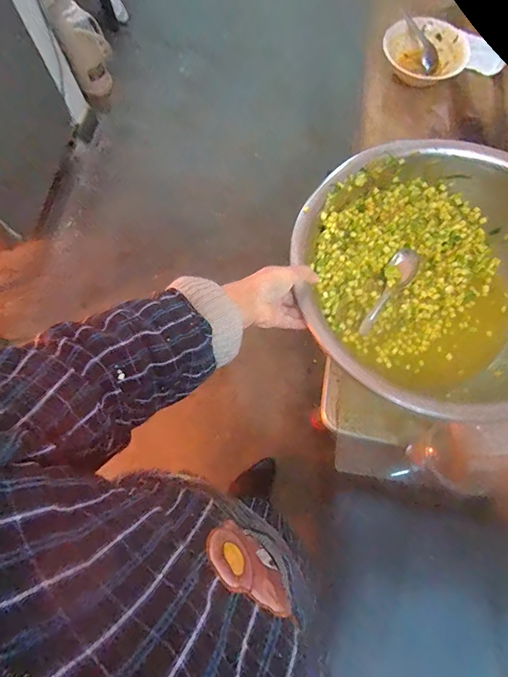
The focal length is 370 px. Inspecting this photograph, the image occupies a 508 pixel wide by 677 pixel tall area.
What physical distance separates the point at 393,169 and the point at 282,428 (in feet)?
2.976

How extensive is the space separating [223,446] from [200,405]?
161 mm

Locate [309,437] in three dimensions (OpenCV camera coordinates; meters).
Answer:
(0.187, 0.333, 1.257)

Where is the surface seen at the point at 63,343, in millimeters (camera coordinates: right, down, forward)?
(-150, 4, 295)

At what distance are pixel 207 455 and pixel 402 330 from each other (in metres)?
0.831

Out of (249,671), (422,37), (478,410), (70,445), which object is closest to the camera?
(249,671)

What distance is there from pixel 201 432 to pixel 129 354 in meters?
0.977

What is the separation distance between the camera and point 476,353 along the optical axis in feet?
1.918

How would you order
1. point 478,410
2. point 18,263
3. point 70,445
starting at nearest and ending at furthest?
point 70,445 < point 478,410 < point 18,263

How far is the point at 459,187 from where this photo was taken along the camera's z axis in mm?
607

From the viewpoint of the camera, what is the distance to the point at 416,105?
77.0 centimetres

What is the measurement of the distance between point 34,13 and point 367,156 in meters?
1.482

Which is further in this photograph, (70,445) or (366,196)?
(366,196)

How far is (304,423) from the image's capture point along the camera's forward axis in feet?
4.184

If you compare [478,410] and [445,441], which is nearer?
[478,410]

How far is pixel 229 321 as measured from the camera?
0.387 m

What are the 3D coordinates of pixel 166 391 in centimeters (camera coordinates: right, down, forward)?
(-8.3, 5.0, 35.3)

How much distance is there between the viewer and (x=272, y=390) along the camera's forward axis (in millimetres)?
1330

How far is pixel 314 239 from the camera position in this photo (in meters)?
0.574

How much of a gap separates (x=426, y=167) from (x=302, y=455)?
92.8 centimetres

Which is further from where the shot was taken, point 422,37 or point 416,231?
point 422,37

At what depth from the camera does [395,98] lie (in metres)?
0.783

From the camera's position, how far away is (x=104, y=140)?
184.1cm
